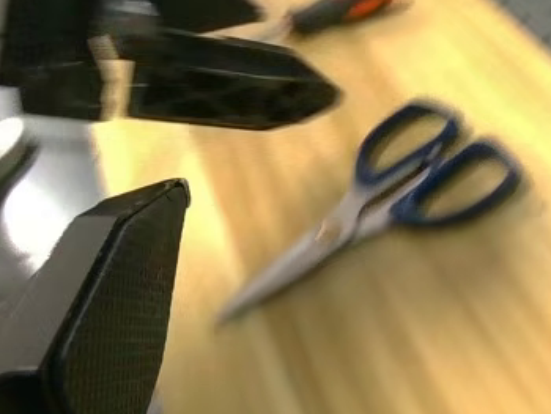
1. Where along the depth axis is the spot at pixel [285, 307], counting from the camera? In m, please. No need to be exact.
0.30 metres
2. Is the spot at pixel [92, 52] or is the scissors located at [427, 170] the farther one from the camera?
the scissors located at [427, 170]
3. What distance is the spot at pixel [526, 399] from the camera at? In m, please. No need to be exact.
0.26 metres
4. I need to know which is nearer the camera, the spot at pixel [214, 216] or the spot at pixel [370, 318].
the spot at pixel [370, 318]
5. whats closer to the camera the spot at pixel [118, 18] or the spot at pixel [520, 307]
the spot at pixel [118, 18]
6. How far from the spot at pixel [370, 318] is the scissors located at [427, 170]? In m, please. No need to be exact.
0.09 metres
